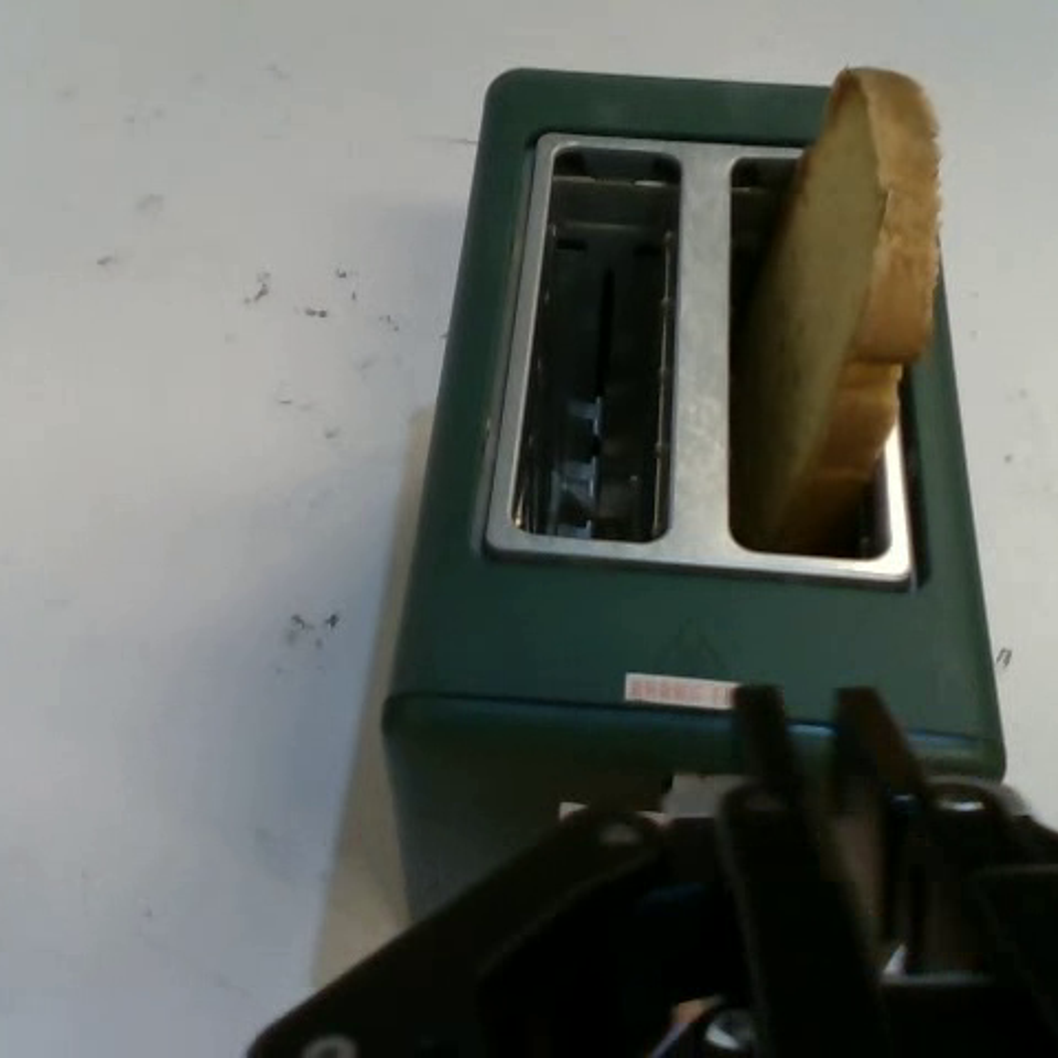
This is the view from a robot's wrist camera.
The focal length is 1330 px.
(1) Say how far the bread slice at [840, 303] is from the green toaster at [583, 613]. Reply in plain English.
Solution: Around 92 mm.
